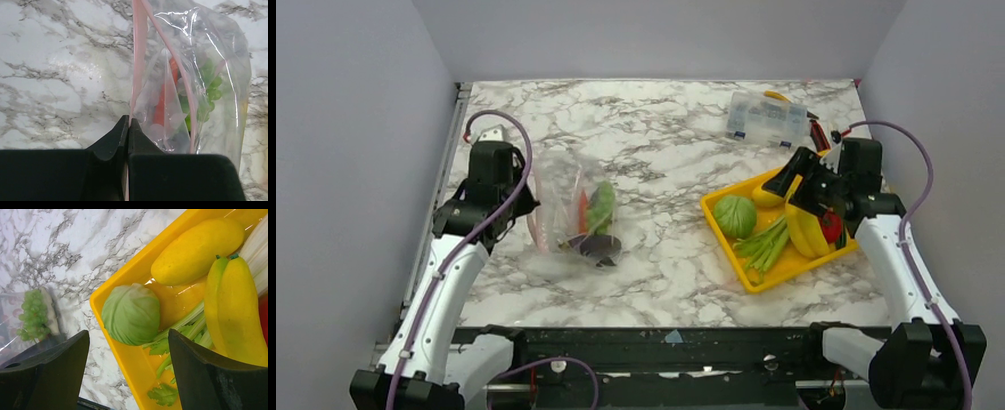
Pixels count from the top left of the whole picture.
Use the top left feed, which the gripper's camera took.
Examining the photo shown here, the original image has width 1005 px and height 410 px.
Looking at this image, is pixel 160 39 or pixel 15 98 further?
pixel 160 39

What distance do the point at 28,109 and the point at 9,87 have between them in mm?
46

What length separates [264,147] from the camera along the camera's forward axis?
0.411m

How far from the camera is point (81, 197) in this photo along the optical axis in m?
0.034

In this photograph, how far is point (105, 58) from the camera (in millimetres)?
318

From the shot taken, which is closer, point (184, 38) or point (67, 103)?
point (67, 103)

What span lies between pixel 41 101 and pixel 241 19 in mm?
439

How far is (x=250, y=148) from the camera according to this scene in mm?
402

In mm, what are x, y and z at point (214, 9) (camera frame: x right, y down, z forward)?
(168, -190, 357)

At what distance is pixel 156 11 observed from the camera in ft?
1.079

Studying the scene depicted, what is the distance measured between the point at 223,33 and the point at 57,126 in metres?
0.380

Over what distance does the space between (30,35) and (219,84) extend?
14.56 inches

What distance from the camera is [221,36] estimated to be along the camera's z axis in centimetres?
36.2

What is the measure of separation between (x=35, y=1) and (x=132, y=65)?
0.193m

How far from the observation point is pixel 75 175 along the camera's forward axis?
32 millimetres

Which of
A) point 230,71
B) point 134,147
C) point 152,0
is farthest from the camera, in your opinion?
point 230,71

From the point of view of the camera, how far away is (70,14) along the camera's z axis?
0.300 meters

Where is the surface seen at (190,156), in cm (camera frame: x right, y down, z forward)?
(1.1, 1.1, 3.4)

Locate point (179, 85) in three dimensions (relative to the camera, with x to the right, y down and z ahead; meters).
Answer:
(0.086, -0.028, 0.327)

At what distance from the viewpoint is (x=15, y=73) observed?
0.288 meters

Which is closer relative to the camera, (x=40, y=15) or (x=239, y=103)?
(x=40, y=15)

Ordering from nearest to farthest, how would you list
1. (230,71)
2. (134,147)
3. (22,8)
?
1. (134,147)
2. (22,8)
3. (230,71)

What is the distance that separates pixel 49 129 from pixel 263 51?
48.2cm
